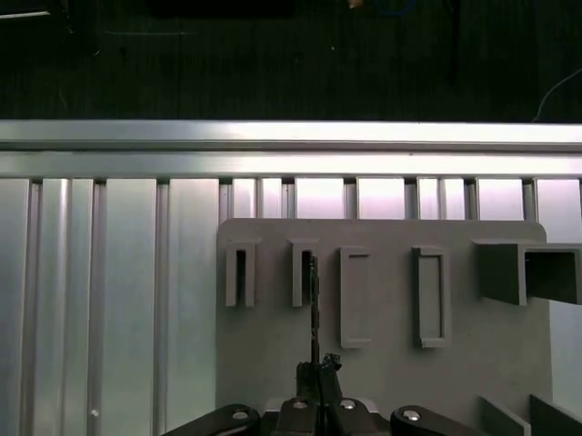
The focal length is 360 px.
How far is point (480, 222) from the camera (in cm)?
22.6
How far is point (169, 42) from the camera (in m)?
1.008
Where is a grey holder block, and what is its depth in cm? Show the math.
Pixel: (431, 270)
Edges: (431, 247), (432, 347)
Span in the image = sqrt((432 - 431)^2 + (347 - 247)^2) = 100 px
Real span ≈ 5.8 cm
Distance from the camera = focal length * real span / span in the image = 360 * 5.8 / 100 = 20.9 cm
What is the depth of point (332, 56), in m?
1.038
